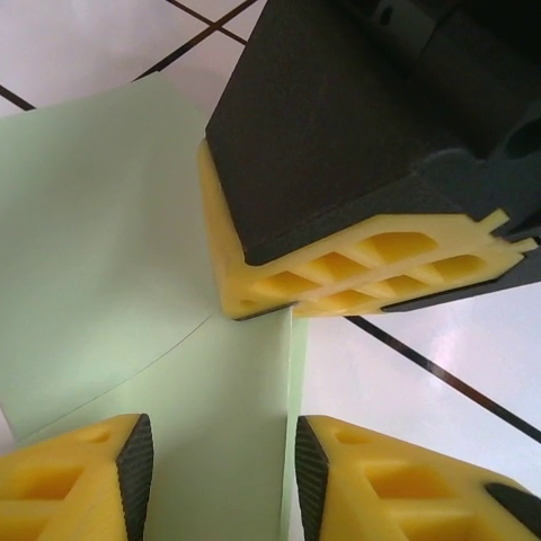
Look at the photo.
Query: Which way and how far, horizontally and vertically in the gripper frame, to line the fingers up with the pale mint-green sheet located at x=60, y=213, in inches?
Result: 2.0 in to the left, 1.1 in up
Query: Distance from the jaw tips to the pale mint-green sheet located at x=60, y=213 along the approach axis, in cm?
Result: Around 6.4 cm
